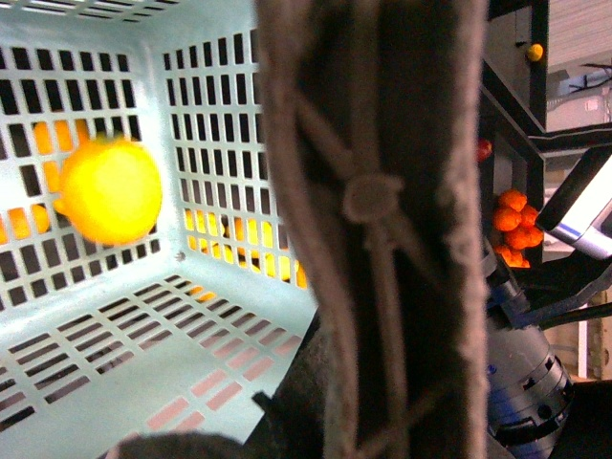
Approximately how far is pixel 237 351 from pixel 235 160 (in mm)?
148

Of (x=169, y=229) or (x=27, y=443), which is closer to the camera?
(x=27, y=443)

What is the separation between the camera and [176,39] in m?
0.288

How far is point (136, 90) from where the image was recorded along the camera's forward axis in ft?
1.015

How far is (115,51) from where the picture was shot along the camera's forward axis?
29.5 centimetres

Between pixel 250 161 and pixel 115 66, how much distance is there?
128 mm

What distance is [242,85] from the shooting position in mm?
282

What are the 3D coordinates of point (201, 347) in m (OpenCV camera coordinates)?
(-0.075, 0.081, 0.274)

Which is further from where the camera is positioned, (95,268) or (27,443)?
(95,268)

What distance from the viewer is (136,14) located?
10.46 inches

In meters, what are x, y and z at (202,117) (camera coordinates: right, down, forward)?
(-0.085, -0.097, 0.312)

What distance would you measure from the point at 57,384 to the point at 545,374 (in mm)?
278

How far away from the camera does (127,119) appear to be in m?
0.308

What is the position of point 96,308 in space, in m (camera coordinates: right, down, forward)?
(-0.172, 0.060, 0.310)

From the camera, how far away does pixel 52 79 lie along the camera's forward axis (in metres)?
0.268

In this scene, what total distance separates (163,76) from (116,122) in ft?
0.178

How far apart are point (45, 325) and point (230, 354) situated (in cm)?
14.9

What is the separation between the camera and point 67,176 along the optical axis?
26.3 centimetres

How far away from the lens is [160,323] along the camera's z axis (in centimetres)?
29.8

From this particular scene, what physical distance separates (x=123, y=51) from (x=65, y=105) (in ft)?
0.217
